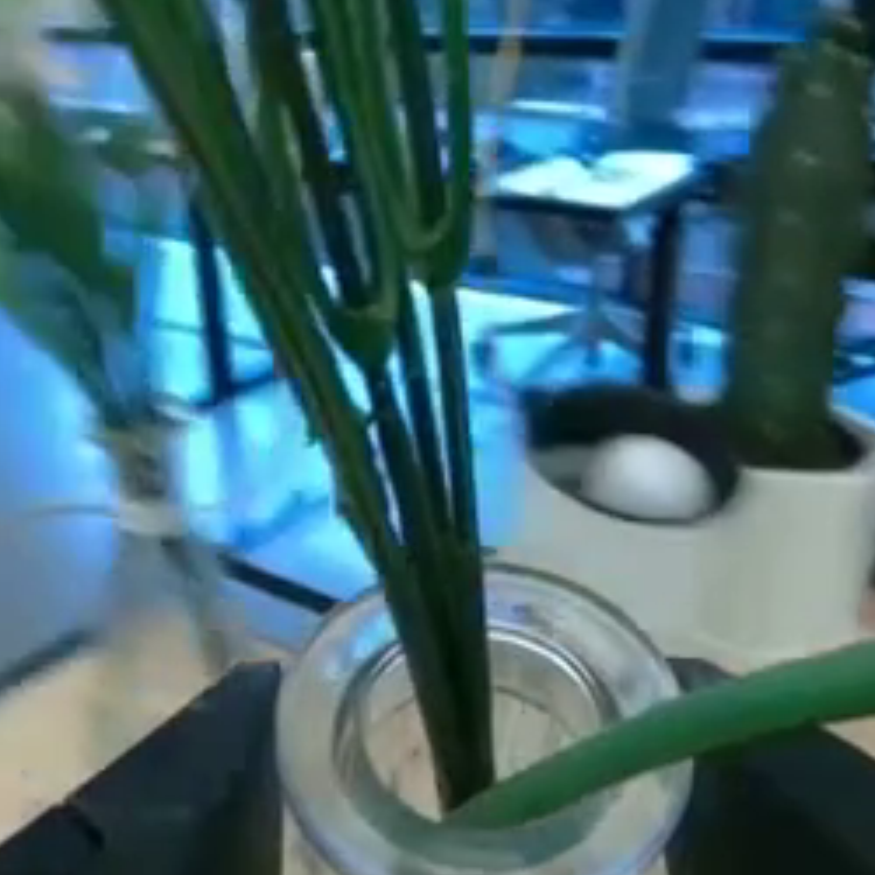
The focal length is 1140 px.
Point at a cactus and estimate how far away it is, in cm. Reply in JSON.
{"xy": [803, 194], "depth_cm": 56.7}
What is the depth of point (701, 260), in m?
2.435
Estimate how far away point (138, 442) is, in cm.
31.6
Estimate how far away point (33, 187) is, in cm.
27.5
